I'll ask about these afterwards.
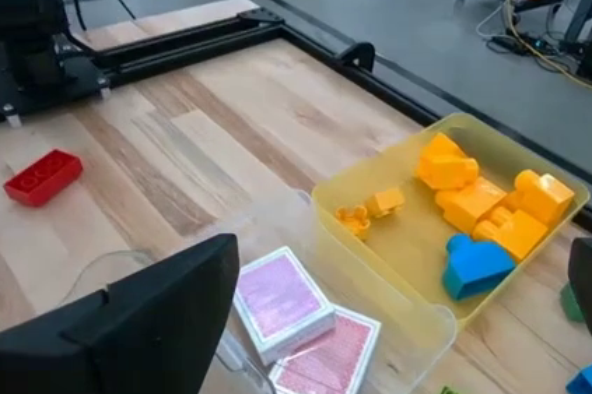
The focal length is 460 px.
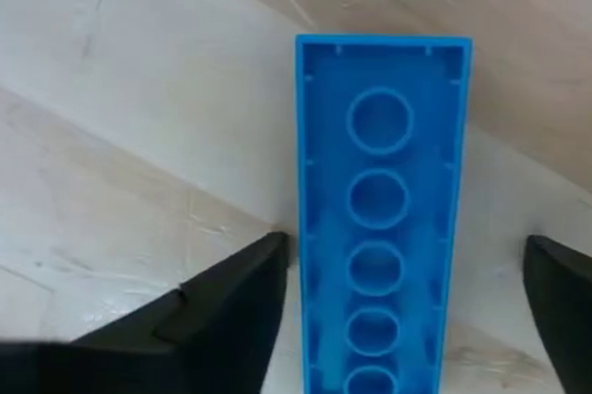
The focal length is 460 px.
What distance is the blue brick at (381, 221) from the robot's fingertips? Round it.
About 3 cm straight-line.
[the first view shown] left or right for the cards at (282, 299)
Left for the cards at (282, 299).
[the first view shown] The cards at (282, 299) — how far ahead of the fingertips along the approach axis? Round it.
About 22 cm along the axis.
